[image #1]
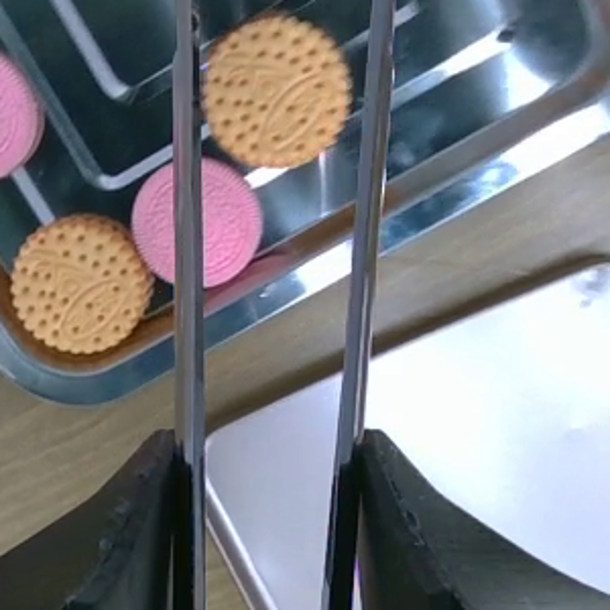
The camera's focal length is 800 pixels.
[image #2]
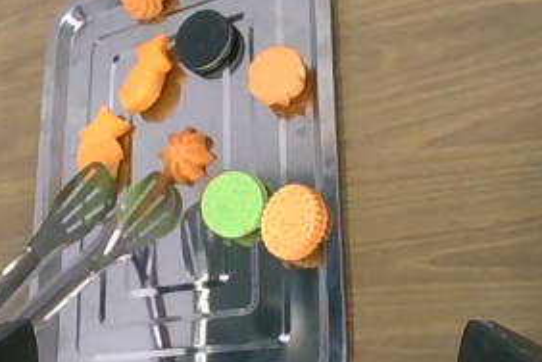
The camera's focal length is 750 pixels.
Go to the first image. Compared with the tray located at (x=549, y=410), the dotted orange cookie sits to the left in the photo.
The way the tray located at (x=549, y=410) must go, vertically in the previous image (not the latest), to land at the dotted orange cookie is up.
